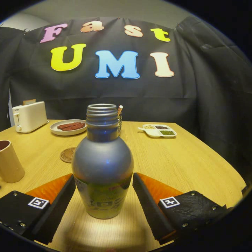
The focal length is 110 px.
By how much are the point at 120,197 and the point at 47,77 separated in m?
1.01

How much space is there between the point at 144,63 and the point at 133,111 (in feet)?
1.36

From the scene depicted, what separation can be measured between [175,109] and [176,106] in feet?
0.09

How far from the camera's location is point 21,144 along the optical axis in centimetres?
30.3

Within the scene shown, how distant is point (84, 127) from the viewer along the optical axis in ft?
1.55

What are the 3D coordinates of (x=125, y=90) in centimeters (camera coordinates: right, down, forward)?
(0.6, -27.4, 74.2)

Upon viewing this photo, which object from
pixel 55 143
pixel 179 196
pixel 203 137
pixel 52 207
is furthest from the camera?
pixel 203 137

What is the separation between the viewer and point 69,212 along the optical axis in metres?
0.11

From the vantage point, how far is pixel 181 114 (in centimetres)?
75.6

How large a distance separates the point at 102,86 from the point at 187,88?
0.60 meters

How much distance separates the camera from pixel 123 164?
0.09 m

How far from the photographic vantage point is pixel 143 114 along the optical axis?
775mm

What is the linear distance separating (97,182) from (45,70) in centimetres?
104.0

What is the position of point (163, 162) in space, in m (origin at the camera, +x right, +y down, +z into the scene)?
(0.105, 0.110, 0.288)

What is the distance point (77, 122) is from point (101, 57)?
575 mm

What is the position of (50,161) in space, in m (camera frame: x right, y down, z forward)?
(-0.195, 0.109, 0.241)

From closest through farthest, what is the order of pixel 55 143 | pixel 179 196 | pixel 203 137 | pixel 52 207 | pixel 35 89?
1. pixel 52 207
2. pixel 179 196
3. pixel 55 143
4. pixel 203 137
5. pixel 35 89

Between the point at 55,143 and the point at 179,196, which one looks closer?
the point at 179,196

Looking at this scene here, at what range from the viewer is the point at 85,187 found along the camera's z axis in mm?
87

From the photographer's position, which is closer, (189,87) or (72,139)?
(72,139)

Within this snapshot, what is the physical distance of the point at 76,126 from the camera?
1.609ft

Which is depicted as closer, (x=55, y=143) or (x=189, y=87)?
(x=55, y=143)

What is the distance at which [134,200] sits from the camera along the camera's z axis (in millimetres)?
159
